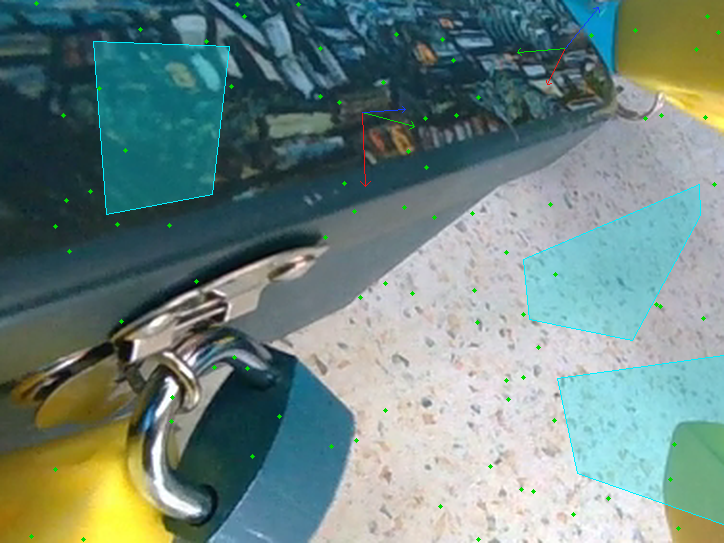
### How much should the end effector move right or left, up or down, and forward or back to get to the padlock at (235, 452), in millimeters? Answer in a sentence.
It needs 21 millimeters to the left, 6 millimeters up and 5 millimeters back.

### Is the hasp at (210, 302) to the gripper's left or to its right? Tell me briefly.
From what I can see, left.

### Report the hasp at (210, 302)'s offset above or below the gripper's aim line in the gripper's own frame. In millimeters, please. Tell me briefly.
31 millimeters up.

